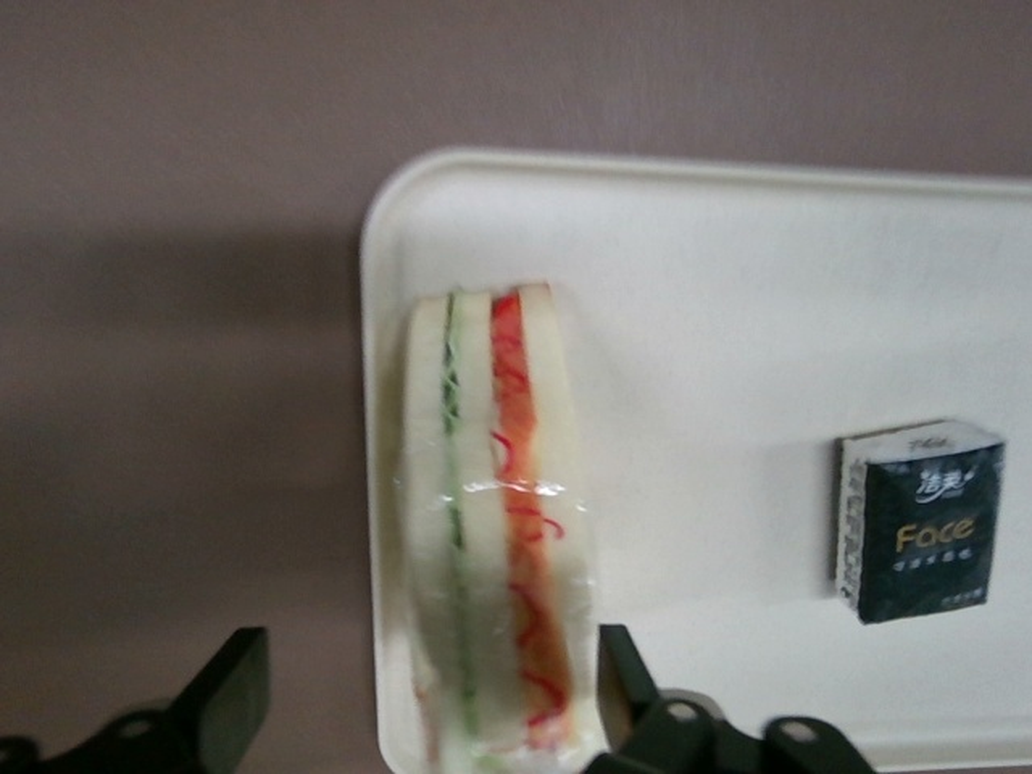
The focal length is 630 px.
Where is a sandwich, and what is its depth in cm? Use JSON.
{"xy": [492, 534], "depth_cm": 16.2}
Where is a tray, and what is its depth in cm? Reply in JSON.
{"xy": [774, 323], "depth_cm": 23.7}
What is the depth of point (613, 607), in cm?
26.3
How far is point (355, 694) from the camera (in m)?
0.263
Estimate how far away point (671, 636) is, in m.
0.270
